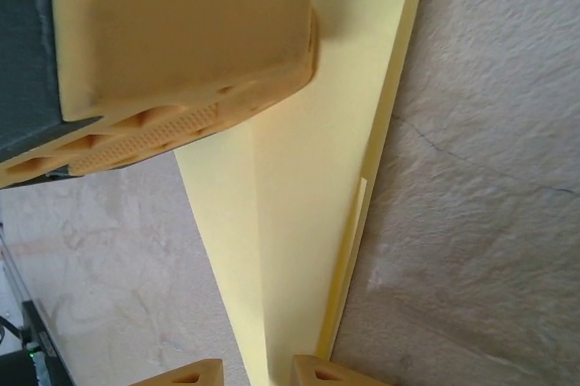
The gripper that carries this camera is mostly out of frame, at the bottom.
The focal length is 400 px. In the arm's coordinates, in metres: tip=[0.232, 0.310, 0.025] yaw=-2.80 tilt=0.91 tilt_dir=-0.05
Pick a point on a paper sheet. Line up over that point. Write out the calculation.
Paper sheet: at (279, 186)
Spot straight below the gripper: (299, 357)
Gap right in the image ~ -0.006 m
Gap up in the image ~ 0.043 m
Image right, in the arm's axes = (cos(yaw), sin(yaw)) = (cos(-2.80), sin(-2.80)) = (-0.942, -0.335)
Image up, in the arm's axes = (-sin(yaw), cos(yaw)) = (0.335, -0.942)
Move = gap right * image right + gap up * image up = -0.006 * (-0.942, -0.335) + 0.043 * (0.335, -0.942) = (0.020, -0.038) m
New position = tip + move = (0.232, 0.310) + (0.020, -0.038) = (0.252, 0.272) m
Length of the move = sqrt(0.020**2 + (-0.038)**2) = 0.043 m
Already lined up (within 0.02 m)? 0.043 >= 0.02, so no
